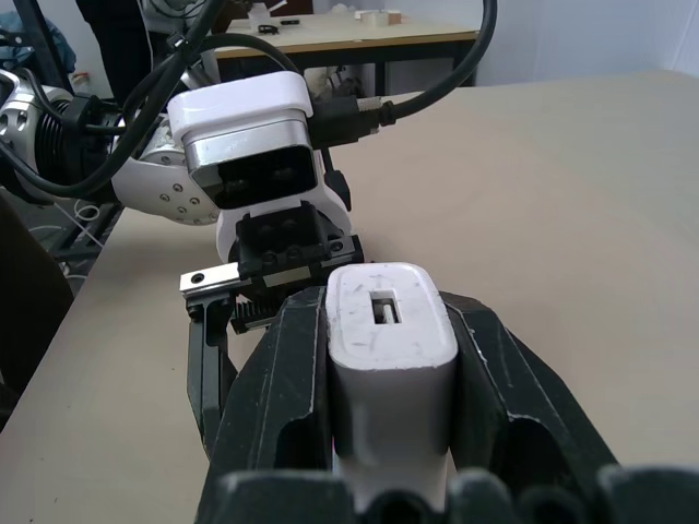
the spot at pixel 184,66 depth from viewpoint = 146 millimetres
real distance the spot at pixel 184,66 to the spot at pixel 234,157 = 41 millimetres
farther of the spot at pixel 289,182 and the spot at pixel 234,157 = The spot at pixel 289,182
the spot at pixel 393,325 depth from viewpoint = 74 millimetres
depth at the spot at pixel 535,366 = 65 millimetres
